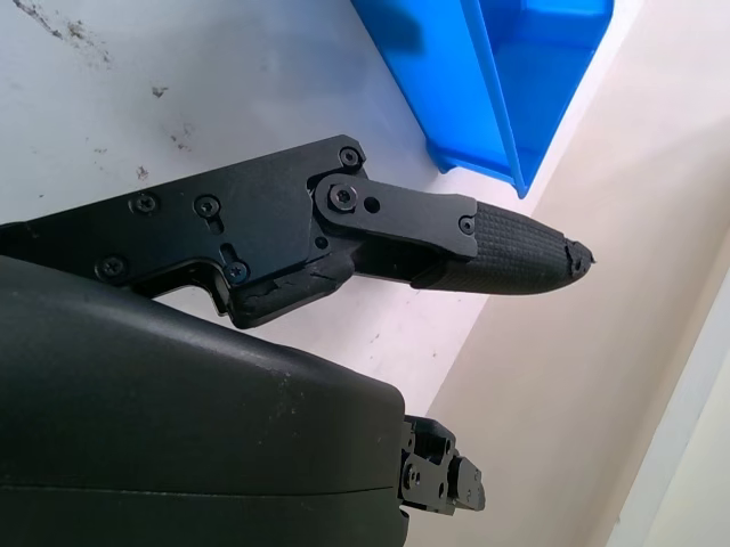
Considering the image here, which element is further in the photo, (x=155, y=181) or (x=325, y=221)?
(x=155, y=181)

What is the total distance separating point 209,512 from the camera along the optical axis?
59 mm

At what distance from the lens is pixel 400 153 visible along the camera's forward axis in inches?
11.17

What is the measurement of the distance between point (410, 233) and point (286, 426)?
43 mm

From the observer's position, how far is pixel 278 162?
0.082 metres

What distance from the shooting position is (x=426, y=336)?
0.444 m

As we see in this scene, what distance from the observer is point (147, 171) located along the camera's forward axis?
0.512ft

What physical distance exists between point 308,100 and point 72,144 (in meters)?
0.103

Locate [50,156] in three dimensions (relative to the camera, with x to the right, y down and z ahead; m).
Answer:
(-0.096, -0.035, 0.131)

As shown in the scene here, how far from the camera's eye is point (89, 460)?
50 millimetres

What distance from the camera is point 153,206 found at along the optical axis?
0.236ft

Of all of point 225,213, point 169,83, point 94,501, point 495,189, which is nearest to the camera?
point 94,501

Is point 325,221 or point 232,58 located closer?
point 325,221

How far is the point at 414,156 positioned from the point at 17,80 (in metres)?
0.219

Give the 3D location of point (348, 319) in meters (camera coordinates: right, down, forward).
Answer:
(-0.018, 0.031, 0.310)

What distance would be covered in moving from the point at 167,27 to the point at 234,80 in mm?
30

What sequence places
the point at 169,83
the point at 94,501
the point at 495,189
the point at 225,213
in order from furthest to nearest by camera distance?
the point at 495,189 > the point at 169,83 > the point at 225,213 > the point at 94,501

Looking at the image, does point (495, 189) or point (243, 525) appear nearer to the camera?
point (243, 525)

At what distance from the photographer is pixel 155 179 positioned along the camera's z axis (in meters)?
0.159

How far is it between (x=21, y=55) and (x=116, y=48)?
0.084ft

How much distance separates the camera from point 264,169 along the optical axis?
8.0 cm

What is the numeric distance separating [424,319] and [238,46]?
12.03 inches

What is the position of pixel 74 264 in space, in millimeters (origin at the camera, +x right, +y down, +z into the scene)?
(-45, -1, 67)
